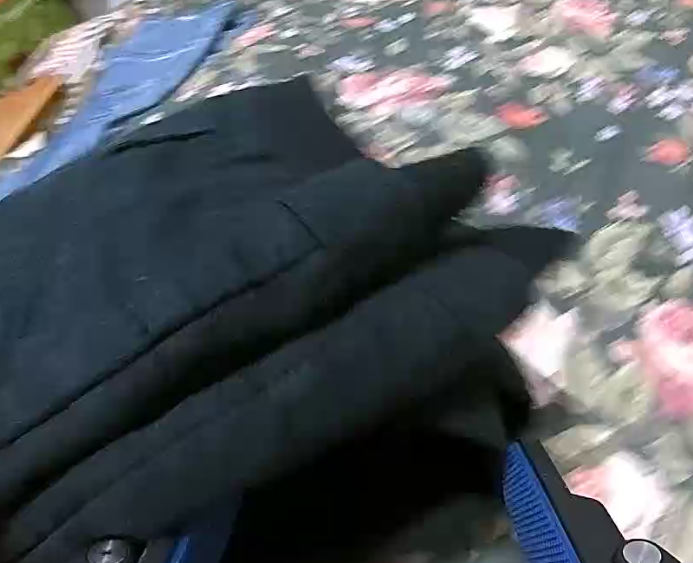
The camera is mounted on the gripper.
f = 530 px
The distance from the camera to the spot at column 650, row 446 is 16 centimeters.
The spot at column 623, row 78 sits 28 centimeters from the camera.
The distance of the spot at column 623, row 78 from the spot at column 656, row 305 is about 17 centimeters.
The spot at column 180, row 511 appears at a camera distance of 9 centimeters.
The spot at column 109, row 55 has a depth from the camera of 56 centimeters.
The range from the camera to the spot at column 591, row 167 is 25 centimeters.
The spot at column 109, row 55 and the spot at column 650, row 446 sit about 65 centimeters from each other.
